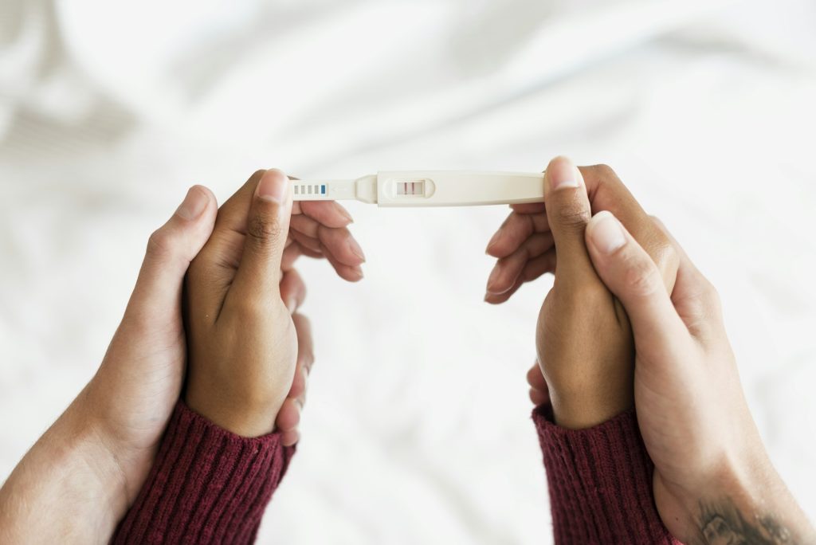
The camera depth at the pregnancy test stick at (427, 188) is 54 centimeters.
